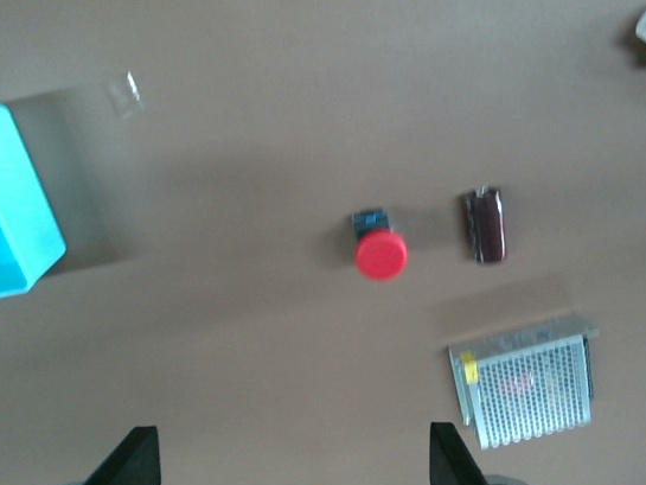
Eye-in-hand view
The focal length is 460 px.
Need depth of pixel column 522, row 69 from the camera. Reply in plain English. The distance from the camera to pixel column 522, row 69 is 37.1 cm.
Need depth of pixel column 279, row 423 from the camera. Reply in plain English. The range from the camera to pixel column 279, row 423 is 46.9 cm.
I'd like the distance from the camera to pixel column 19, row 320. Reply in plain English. Pixel column 19, row 320 appears at a camera distance of 43.0 cm.
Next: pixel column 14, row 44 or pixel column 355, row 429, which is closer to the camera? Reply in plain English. Of pixel column 14, row 44 and pixel column 355, row 429, nearest the camera position is pixel column 14, row 44.
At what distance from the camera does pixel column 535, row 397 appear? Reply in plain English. Seen from the camera, pixel column 535, row 397 lies at a depth of 42.2 cm.
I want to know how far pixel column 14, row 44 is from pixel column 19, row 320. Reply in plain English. As the crow flies, pixel column 14, row 44 to pixel column 19, row 320 is 24.2 cm.
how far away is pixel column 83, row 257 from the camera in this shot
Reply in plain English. The scene depth at pixel column 83, row 257 is 41.2 cm.
